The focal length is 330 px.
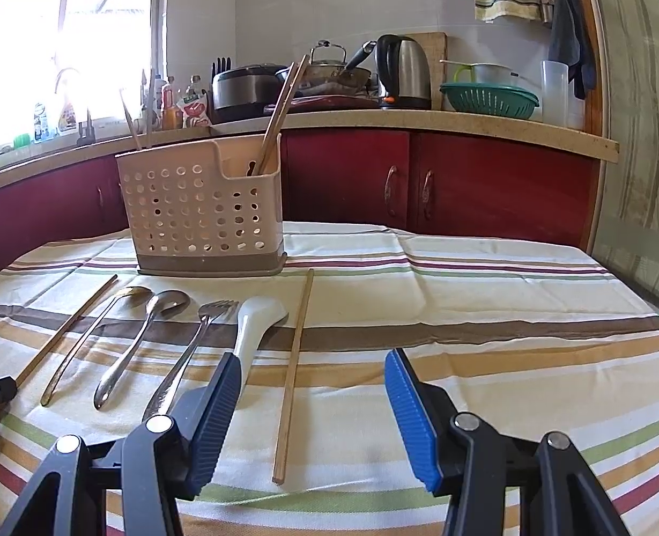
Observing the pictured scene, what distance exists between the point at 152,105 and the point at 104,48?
0.478 metres

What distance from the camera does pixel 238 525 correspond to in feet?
0.357

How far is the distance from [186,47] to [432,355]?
71.39 inches

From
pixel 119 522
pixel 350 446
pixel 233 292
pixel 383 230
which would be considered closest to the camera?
pixel 119 522

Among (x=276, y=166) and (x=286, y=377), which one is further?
(x=276, y=166)

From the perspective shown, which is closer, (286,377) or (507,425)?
(507,425)

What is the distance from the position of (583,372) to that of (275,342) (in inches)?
9.56

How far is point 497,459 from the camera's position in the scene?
0.197 feet

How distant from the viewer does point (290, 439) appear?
158mm

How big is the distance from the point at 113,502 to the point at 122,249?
16.17 inches

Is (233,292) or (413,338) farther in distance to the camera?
(233,292)

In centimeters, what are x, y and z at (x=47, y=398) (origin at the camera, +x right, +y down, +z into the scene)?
(-20.1, 9.3, 15.6)

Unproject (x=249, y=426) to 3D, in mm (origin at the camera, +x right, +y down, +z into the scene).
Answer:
(-44, 89, 166)

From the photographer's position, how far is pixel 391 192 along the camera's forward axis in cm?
67.3

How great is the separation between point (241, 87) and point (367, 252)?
967 millimetres

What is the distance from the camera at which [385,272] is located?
342 mm

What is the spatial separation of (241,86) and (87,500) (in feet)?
4.066

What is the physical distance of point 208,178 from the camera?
0.974ft

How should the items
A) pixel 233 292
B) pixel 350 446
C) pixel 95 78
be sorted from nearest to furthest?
pixel 350 446, pixel 233 292, pixel 95 78

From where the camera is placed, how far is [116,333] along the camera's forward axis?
9.33 inches

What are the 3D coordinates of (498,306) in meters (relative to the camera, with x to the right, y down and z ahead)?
(0.159, 0.035, 0.278)

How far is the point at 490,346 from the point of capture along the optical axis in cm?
22.4

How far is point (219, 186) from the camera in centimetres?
30.1
